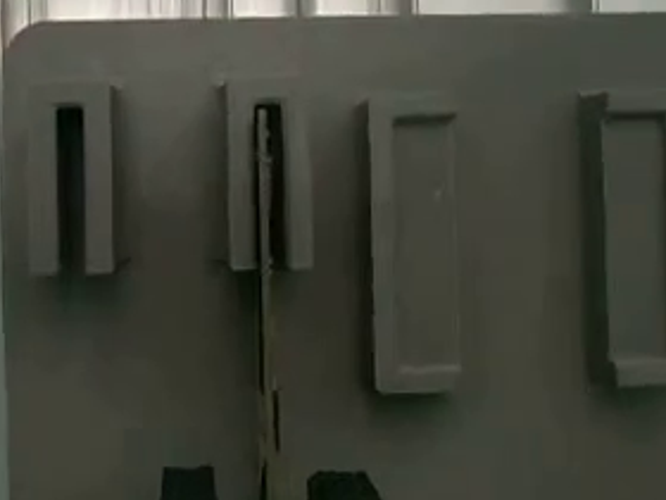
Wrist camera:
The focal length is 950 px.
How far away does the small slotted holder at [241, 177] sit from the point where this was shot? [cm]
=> 17.9cm.
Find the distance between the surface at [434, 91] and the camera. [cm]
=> 19.5cm.
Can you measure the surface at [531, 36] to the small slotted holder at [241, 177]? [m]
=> 0.069m.
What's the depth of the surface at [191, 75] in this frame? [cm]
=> 18.7cm.
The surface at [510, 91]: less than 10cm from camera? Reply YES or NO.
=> NO.
